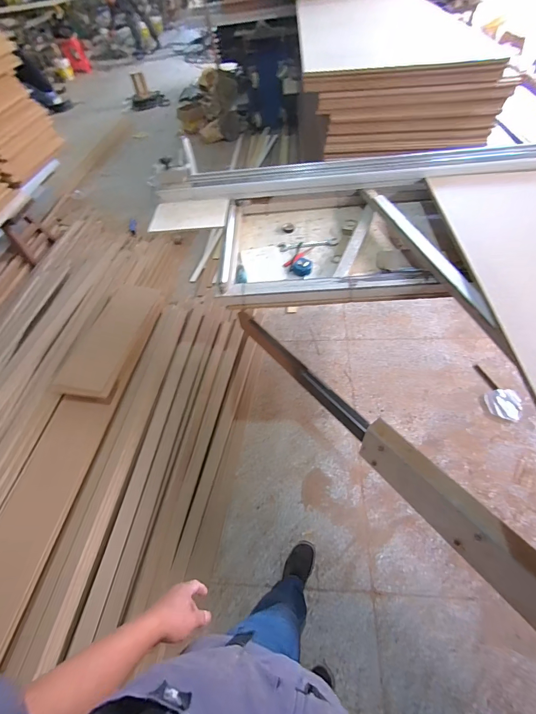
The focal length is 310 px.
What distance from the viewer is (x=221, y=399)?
1.536 m

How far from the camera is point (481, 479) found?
4.272 feet

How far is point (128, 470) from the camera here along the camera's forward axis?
4.105 ft

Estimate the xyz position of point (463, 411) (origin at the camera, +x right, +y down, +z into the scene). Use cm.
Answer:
(91.2, 25.5, 146.3)

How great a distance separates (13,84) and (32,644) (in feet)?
9.317

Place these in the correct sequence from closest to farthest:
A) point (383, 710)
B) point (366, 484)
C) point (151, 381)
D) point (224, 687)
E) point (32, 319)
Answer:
point (224, 687) → point (383, 710) → point (366, 484) → point (151, 381) → point (32, 319)

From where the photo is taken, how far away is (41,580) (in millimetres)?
1043

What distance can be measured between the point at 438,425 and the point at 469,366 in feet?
1.319

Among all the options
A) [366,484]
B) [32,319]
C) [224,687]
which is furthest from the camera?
[32,319]

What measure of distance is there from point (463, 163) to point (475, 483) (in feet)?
4.125

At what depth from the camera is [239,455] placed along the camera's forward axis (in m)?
1.425

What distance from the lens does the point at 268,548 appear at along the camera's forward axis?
3.985 feet

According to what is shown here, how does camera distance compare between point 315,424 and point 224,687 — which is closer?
point 224,687

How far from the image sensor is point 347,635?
1.058 meters

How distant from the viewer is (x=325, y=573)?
3.817 ft

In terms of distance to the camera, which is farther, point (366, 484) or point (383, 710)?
point (366, 484)

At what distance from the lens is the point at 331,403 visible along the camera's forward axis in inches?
45.28

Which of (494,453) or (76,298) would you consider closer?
(494,453)

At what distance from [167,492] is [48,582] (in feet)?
1.442

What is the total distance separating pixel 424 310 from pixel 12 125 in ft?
8.940

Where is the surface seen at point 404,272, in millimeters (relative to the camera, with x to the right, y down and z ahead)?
(430, -267, 984)

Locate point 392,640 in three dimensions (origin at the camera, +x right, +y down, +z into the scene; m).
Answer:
(0.412, 0.937, 1.034)

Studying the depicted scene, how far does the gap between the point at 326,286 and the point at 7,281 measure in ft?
7.066
